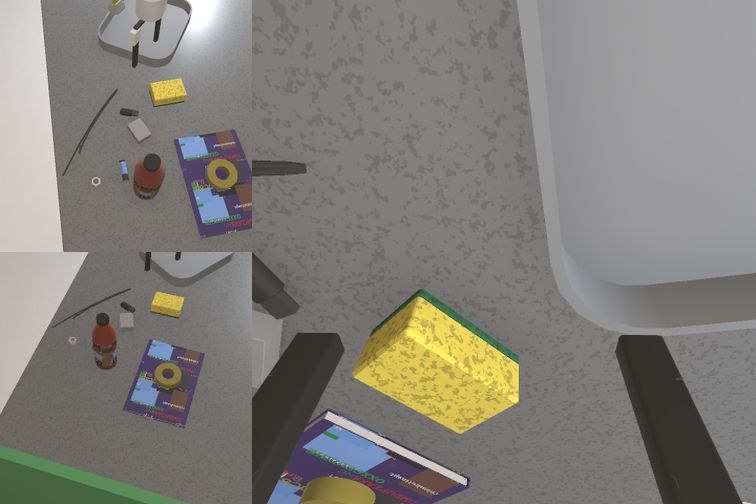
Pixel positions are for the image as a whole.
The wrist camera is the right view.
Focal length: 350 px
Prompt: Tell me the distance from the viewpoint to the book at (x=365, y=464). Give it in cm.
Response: 31.3 cm

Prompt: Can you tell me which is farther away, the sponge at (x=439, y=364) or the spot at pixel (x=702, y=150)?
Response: the sponge at (x=439, y=364)

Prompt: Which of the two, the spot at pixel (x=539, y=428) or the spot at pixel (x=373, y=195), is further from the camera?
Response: the spot at pixel (x=539, y=428)

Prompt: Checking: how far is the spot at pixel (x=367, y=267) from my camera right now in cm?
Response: 20.0 cm

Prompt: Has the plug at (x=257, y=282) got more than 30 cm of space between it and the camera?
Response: no

